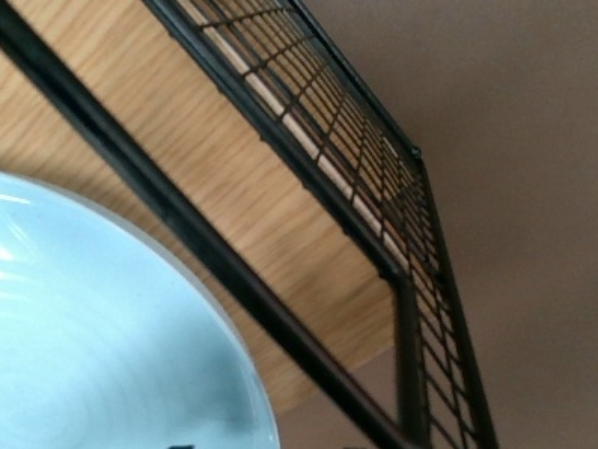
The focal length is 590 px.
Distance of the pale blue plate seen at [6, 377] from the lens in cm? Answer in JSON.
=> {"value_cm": 19.0}
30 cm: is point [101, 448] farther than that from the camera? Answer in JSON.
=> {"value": false}
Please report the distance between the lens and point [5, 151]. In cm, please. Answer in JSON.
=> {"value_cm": 16.8}
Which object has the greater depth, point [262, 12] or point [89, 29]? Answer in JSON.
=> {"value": "point [262, 12]"}
